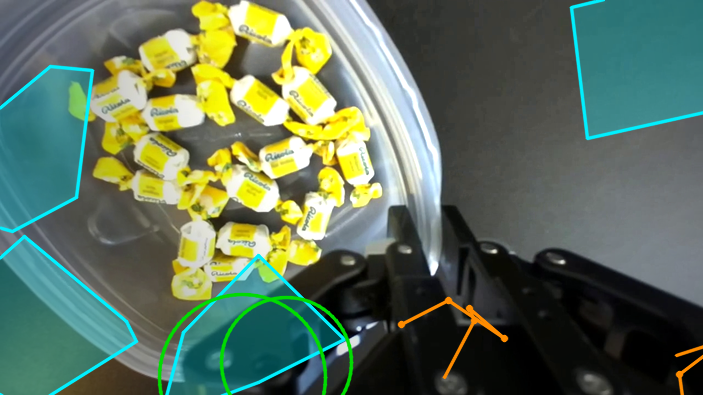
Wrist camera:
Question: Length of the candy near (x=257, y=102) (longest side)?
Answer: 2.7 cm.

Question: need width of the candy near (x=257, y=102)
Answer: 1.6 cm.

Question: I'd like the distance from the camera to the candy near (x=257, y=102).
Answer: 18.2 cm.

